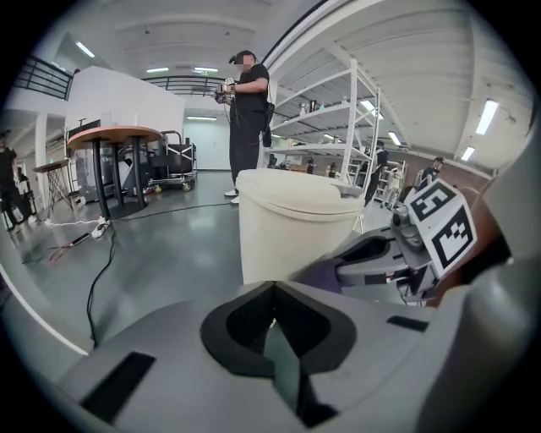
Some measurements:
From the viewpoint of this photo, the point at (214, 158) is 505.2 centimeters away.
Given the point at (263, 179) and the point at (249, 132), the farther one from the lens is the point at (249, 132).
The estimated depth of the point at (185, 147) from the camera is 196.7 centimeters.
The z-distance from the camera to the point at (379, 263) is 12.3 centimeters.
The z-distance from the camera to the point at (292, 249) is 18.5 centimeters.
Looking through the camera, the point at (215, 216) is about 102.0 centimeters away.
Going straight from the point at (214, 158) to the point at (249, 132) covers 492.2 centimeters.
